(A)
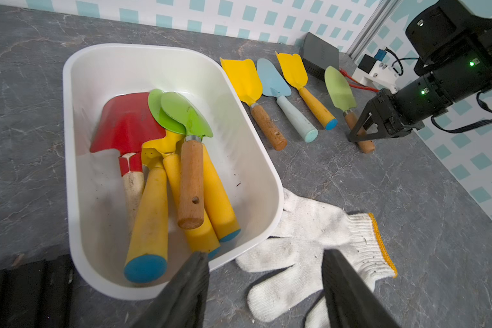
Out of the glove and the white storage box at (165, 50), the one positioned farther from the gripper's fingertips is the white storage box.
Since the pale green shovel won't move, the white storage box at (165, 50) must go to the right in the image to meet it.
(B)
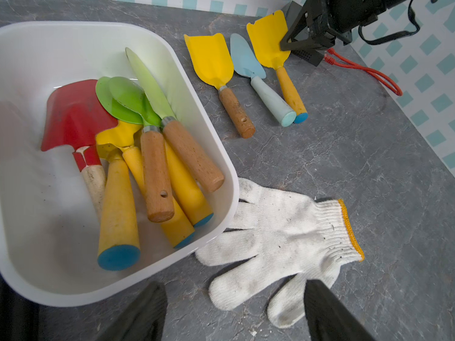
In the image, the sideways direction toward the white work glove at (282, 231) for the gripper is right.
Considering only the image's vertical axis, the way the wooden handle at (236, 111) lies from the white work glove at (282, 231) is up.
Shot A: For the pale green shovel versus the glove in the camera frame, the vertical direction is up.
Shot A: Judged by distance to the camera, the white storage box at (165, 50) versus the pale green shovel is closer.
